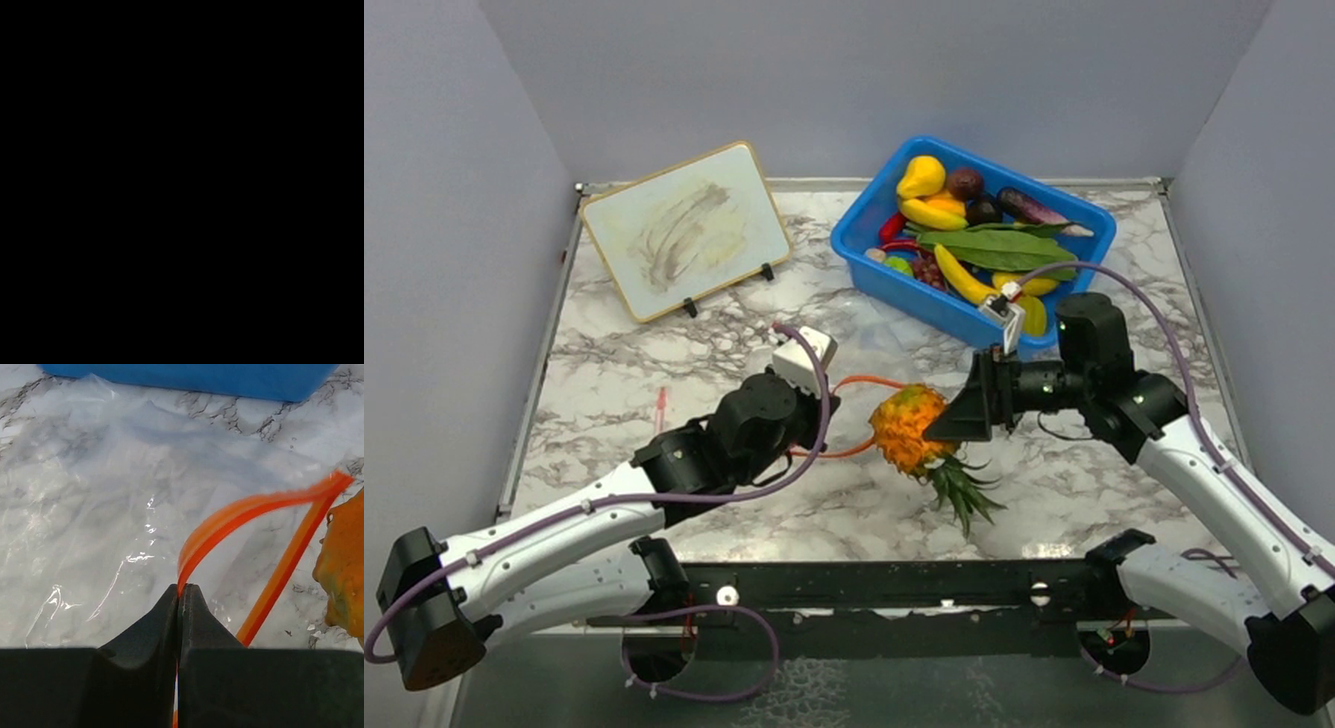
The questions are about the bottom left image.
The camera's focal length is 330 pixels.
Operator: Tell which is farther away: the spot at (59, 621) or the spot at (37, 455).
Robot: spot at (37, 455)
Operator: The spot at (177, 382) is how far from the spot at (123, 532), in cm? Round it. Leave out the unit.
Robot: 19
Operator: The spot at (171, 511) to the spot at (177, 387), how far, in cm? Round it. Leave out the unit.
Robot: 16
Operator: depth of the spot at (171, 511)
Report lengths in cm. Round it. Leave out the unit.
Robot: 35
